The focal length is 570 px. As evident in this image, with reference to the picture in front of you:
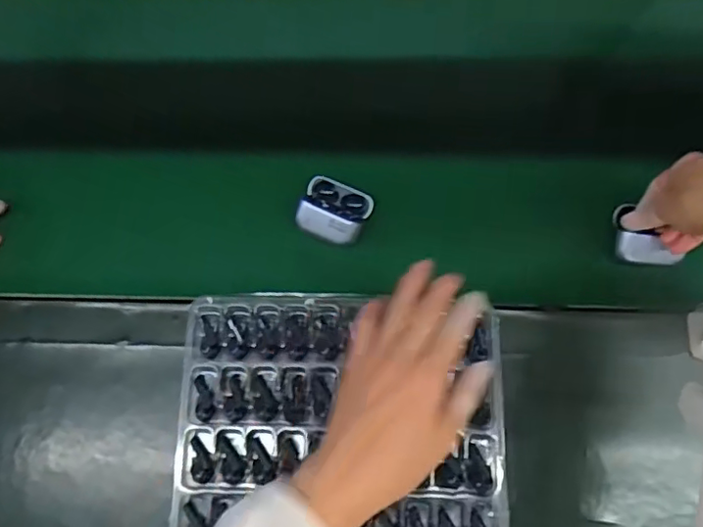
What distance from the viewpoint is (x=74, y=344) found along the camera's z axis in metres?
0.503

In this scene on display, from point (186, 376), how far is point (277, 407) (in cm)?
7.7

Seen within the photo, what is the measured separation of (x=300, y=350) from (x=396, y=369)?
136mm

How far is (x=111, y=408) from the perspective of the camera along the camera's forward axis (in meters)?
0.492

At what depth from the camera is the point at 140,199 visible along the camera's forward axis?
0.924m

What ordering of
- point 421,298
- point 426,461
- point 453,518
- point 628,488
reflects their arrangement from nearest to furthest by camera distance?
point 426,461, point 421,298, point 453,518, point 628,488

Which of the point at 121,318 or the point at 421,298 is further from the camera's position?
the point at 121,318

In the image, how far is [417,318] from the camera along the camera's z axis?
0.373m

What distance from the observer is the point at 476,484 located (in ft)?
1.416

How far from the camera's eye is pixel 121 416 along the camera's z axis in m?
0.492

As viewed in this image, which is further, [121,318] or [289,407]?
[121,318]

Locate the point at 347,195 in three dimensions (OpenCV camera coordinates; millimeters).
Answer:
(-4, -63, 531)

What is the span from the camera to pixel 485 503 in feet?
1.405

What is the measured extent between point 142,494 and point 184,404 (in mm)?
102

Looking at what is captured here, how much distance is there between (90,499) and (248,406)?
0.165 meters

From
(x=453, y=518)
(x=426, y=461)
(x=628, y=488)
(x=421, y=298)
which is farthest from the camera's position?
(x=628, y=488)

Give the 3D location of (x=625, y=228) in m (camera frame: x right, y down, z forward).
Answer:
(0.243, -0.031, 0.507)

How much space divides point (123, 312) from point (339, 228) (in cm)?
20.7

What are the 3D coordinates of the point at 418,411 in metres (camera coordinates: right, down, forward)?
(0.039, 0.087, 0.334)

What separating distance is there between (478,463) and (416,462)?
12.4 centimetres

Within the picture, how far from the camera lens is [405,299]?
38.0cm

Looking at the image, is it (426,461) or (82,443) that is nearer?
(426,461)

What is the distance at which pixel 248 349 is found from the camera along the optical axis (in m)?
0.464
